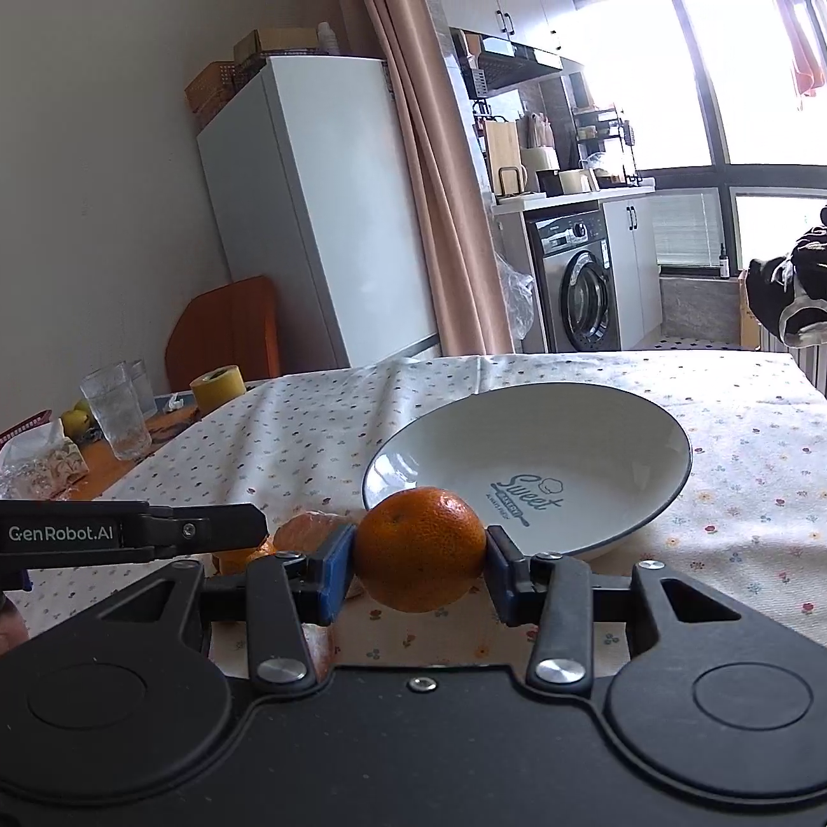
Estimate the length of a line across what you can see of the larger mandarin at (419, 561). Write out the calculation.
Real span ≈ 3.6 cm
Edges: (419, 488), (419, 613)
Apparent span = 613 - 488 = 125 px
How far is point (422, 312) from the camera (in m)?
1.331
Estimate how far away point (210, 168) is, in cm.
125.0
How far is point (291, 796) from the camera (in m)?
0.035
